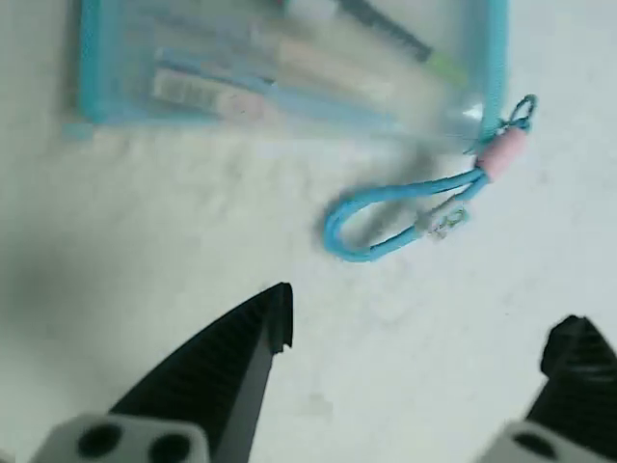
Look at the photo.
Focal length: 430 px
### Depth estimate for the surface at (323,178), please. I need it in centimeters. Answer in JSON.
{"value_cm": 25.9}

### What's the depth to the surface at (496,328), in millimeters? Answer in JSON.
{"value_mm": 287}

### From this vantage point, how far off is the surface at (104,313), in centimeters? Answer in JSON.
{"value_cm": 26.3}

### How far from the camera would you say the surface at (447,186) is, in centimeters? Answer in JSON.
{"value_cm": 25.6}

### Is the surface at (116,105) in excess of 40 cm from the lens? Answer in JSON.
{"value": false}

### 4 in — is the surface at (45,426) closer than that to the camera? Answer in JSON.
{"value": false}

